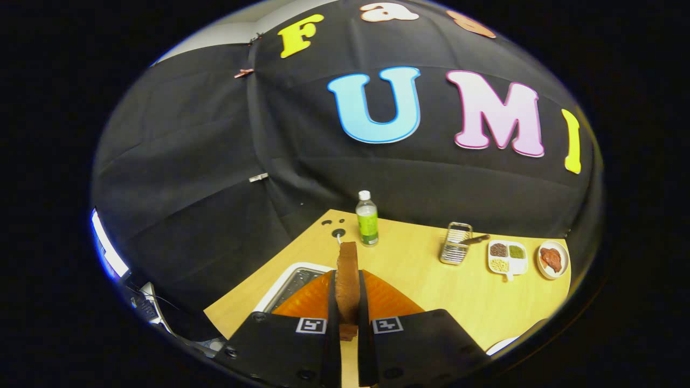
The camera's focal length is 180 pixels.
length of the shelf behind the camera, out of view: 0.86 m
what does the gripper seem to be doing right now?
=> it seems to be holding a brown, flat object upright over the table.
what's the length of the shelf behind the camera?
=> the shelf behind the camera is 0.86 m long.
Estimate the distance between the camera and the wooden table seen at x=463, y=302.
=> 300 mm
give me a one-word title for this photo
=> gripping
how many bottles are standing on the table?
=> just one
Which is nearer to the camera, would you say: the green-labelled bottle seen at x=367, y=219 or the spot seen at x=294, y=283?
=> the spot seen at x=294, y=283
